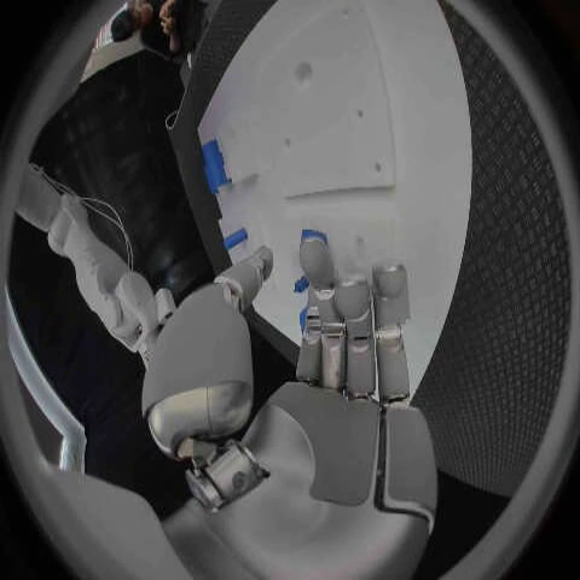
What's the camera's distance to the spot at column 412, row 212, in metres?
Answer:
0.084
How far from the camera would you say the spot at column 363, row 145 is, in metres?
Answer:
0.082
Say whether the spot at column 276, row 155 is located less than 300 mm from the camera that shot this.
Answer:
Yes.
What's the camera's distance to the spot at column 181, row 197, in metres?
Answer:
0.513
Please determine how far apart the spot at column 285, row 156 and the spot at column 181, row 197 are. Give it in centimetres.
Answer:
60.5
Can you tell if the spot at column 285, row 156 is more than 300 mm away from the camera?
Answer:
No.
